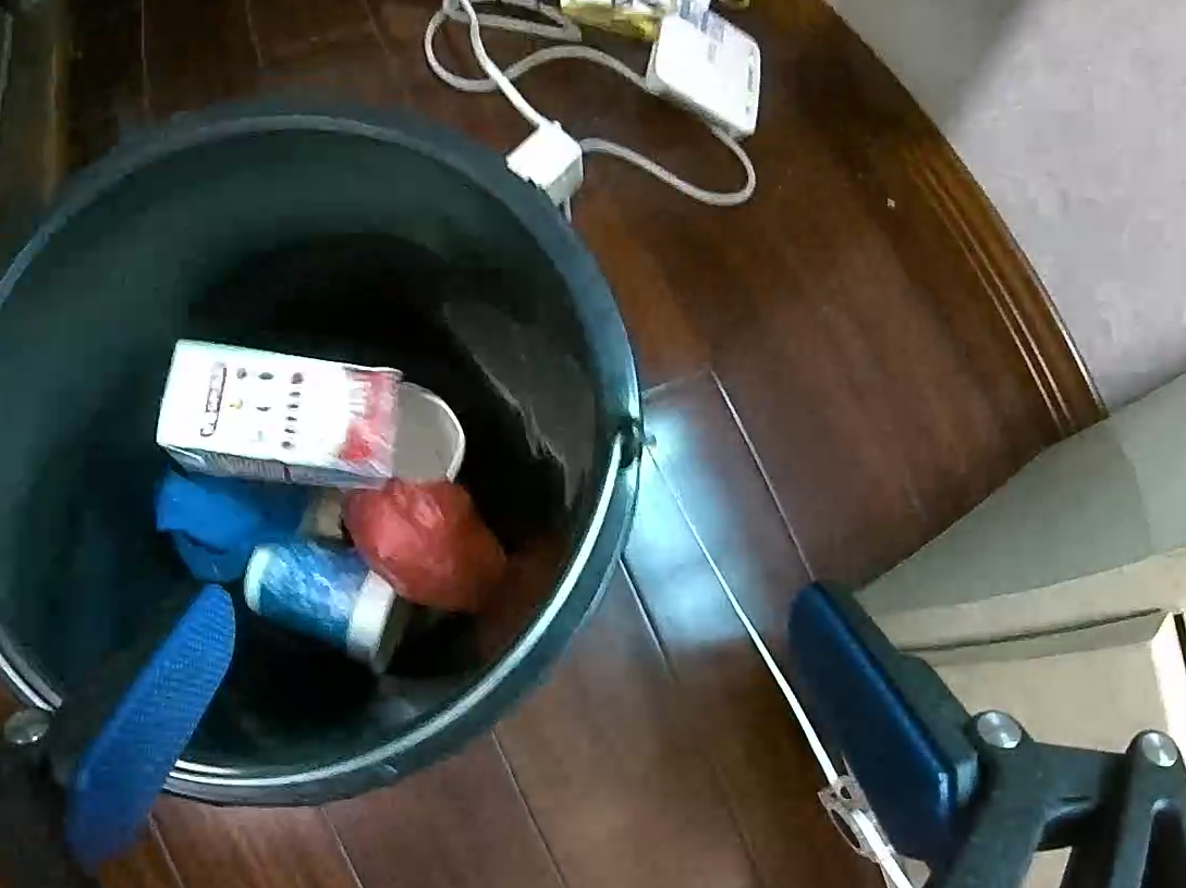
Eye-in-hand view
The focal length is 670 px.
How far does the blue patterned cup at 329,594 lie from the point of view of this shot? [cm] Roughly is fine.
34 cm
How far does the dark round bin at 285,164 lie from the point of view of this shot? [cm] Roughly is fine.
25 cm
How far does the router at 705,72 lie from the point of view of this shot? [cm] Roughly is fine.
55 cm
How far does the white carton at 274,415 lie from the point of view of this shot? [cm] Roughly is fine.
32 cm
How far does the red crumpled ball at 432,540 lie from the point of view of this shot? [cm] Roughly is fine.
30 cm
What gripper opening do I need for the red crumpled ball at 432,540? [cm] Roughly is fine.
6 cm
